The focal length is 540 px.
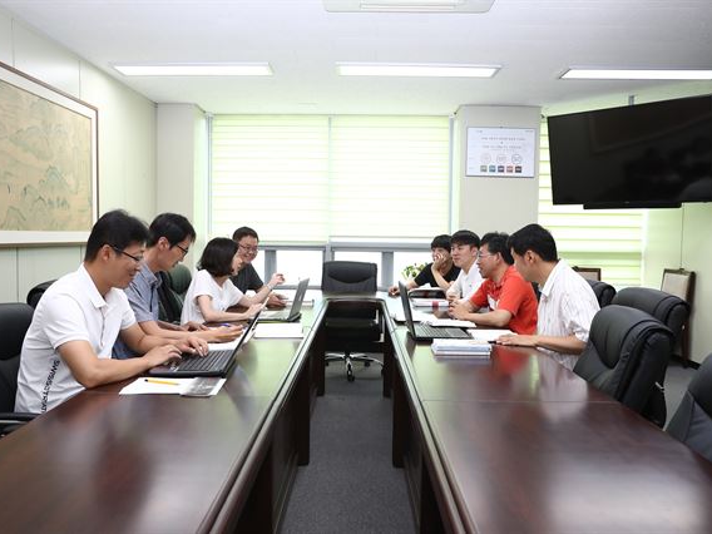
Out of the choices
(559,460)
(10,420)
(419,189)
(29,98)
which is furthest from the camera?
(419,189)

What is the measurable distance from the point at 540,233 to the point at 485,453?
1.73 metres

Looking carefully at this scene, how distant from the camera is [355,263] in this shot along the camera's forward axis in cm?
518

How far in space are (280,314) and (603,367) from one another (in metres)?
2.00

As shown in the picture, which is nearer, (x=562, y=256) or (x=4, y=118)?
(x=4, y=118)

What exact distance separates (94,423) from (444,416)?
36.4 inches

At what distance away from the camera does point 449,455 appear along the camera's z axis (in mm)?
1233

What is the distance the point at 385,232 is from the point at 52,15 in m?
3.76

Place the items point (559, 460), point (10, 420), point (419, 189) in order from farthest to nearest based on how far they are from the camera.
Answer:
point (419, 189)
point (10, 420)
point (559, 460)

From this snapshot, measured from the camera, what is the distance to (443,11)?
316cm

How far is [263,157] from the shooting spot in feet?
19.9

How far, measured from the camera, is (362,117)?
6.04m

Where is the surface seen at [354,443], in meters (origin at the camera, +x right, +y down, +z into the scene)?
(-0.01, 1.09, 3.31)

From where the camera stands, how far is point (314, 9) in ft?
10.4

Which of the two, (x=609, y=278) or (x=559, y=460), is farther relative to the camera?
(x=609, y=278)

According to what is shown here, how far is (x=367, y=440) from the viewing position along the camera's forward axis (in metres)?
3.36

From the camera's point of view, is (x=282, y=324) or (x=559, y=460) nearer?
(x=559, y=460)

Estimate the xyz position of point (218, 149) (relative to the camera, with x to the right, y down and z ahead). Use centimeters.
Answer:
(-157, -134, 612)

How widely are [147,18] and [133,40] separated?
47 cm

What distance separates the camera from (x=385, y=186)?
6.07 m

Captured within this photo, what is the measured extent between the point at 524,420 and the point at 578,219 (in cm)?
516

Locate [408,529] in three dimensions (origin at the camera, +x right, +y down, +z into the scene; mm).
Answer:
(225, 1135, 2318)

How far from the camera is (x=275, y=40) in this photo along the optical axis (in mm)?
3705
